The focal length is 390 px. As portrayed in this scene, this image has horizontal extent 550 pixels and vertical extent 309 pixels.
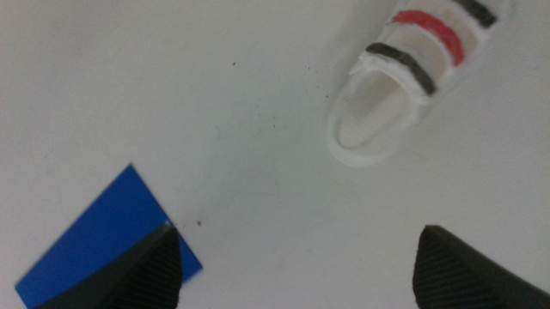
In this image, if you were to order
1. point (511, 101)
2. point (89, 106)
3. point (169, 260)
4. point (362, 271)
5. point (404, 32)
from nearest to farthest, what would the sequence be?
point (169, 260)
point (404, 32)
point (511, 101)
point (362, 271)
point (89, 106)

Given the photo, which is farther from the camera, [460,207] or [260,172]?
[260,172]

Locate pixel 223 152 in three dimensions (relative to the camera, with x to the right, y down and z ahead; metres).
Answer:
(-0.034, -0.003, 0.284)

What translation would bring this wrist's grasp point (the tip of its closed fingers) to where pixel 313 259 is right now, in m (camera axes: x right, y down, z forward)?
(0.023, 0.038, 0.147)

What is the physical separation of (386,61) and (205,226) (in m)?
0.180

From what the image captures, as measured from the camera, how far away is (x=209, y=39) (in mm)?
280

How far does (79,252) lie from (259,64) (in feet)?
0.761

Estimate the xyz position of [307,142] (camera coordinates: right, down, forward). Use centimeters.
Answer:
(2.5, -1.0, 25.9)

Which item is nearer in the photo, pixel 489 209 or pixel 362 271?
pixel 489 209

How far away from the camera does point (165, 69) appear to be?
296 millimetres

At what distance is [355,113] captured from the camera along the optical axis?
0.735ft

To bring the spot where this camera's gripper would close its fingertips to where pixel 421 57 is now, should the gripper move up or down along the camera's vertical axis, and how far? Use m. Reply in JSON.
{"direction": "up", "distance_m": 0.078}

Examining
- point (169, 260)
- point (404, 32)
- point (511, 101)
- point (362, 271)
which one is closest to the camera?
point (169, 260)

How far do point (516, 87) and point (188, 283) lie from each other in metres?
0.258

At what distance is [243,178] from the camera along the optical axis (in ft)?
0.916

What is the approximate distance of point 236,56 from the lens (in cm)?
27.3

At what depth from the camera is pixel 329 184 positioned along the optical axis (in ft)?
0.841

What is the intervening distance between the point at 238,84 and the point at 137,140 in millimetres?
99

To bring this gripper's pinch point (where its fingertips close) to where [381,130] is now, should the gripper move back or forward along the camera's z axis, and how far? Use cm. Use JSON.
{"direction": "forward", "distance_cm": 9.3}

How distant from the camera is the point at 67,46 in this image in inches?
13.00

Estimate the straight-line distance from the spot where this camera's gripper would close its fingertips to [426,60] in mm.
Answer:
121

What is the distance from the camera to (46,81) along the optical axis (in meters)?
0.342

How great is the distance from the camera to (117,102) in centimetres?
31.5

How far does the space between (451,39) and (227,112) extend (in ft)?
0.498

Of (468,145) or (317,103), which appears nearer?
(468,145)

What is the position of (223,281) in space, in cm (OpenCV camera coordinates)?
(-3.5, 9.5, 29.3)
